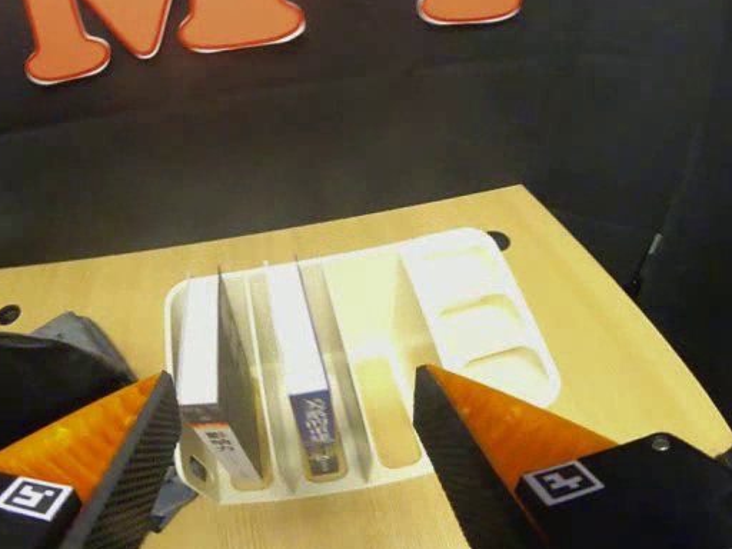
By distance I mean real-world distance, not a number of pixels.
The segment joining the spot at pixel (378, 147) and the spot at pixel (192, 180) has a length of 301 millimeters.
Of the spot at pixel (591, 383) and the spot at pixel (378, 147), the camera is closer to the spot at pixel (591, 383).
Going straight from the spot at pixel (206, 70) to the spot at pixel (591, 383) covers 689 millimeters.
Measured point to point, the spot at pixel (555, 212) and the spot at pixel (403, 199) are 357 millimeters apart.
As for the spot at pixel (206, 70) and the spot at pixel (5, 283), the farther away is the spot at pixel (5, 283).
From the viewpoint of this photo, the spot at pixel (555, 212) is 919 millimeters away.
